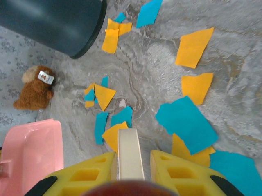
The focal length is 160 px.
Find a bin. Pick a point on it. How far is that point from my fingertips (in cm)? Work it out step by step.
Where the fingertips would meet: pixel (133, 158), depth ≈ 9.3 cm
Bin: pixel (53, 20), depth ≈ 40.0 cm
Ahead = object depth - fingertip depth = 40.0 - 9.3 = 30.7 cm
Right of the fingertips ≈ -19.8 cm
Down from the fingertips ≈ -23.3 cm
Total distance = √(ahead² + right² + down²) = √(30.7² + (-19.8)² + (-23.3)²) = 43.3 cm
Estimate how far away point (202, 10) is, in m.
0.247
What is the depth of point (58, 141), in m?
0.219
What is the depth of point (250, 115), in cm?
17.5
